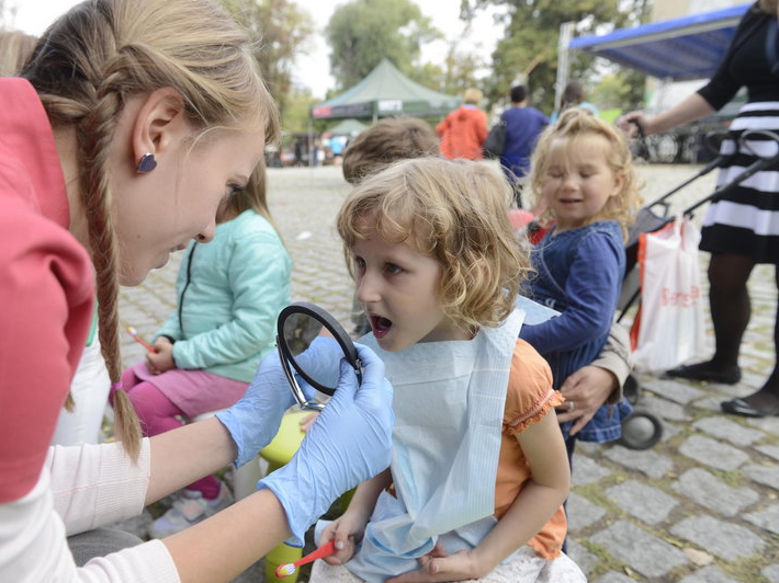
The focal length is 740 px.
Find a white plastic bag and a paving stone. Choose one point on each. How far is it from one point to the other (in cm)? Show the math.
White plastic bag: at (668, 298), depth: about 149.9 cm
Paving stone: at (719, 537), depth: about 118.2 cm
Offset in the image plane: about 37.6 cm
Depth offset = 149.9 - 118.2 = 31.7 cm
Straight-line distance = sqrt(offset in the image plane^2 + depth offset^2) = sqrt(37.6^2 + 31.7^2) = 49.2 cm
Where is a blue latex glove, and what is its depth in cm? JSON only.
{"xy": [337, 447], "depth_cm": 78.3}
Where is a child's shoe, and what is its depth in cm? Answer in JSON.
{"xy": [189, 512], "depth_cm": 125.7}
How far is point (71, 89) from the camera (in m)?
0.715
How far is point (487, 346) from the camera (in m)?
0.865
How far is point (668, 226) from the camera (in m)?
1.509
